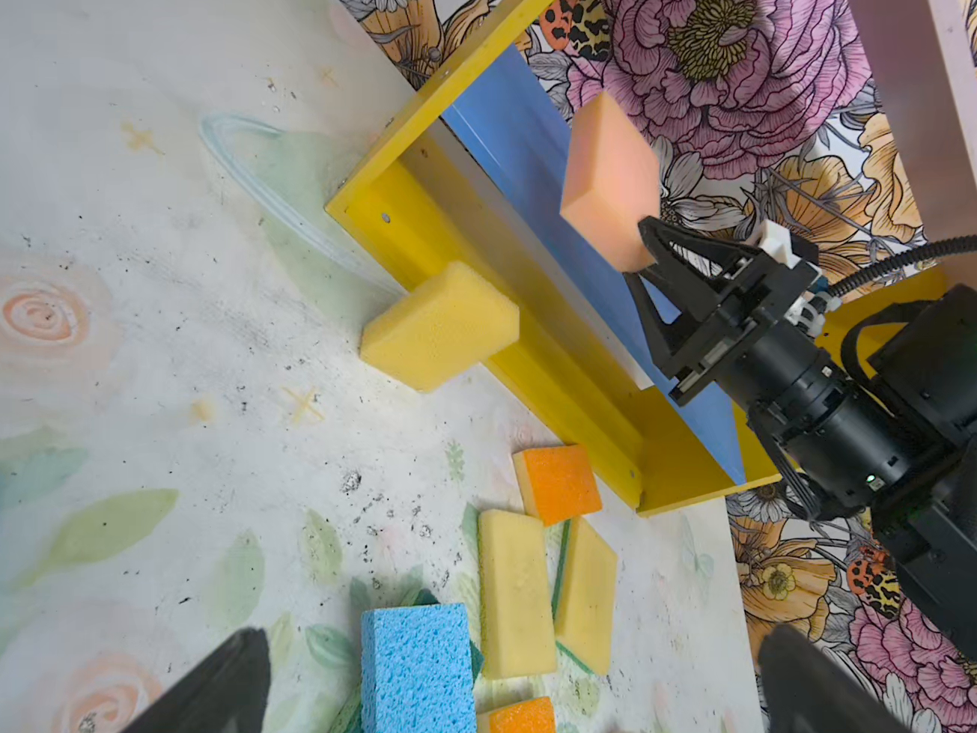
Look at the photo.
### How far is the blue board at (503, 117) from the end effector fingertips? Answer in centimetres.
40.0 cm

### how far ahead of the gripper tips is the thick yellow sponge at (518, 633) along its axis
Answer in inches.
8.2 in

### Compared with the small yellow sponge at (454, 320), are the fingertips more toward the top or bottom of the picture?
bottom

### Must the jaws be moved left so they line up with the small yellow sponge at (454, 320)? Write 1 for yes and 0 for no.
1

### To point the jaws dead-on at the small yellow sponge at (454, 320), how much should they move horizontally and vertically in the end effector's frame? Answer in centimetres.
left 4.1 cm and down 4.2 cm

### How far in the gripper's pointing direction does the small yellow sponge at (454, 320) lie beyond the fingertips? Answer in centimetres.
27.2 cm

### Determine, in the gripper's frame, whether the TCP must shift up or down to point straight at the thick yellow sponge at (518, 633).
down

